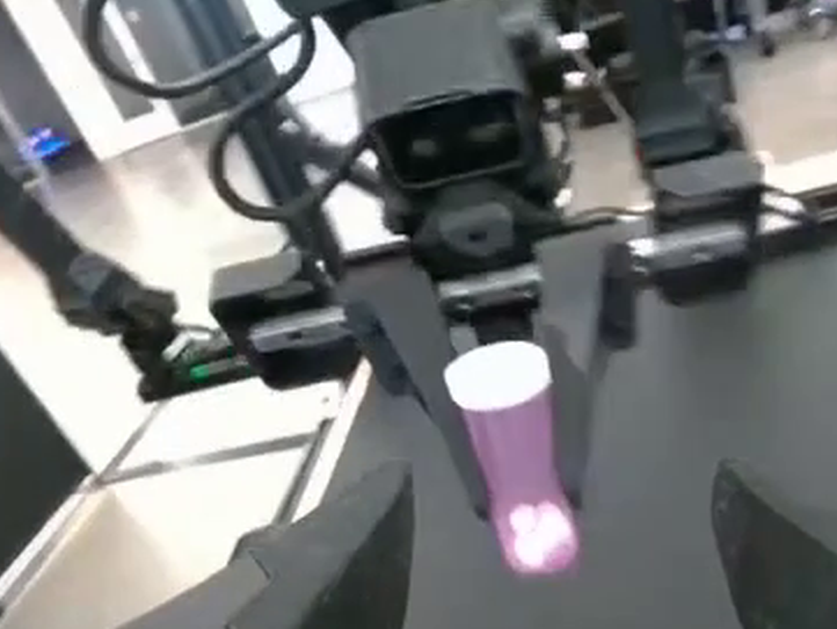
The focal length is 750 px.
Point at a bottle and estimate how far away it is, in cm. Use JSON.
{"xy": [515, 460], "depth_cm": 20.1}
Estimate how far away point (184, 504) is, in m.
2.24
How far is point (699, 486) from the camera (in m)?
0.47
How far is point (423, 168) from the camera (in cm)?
24.0
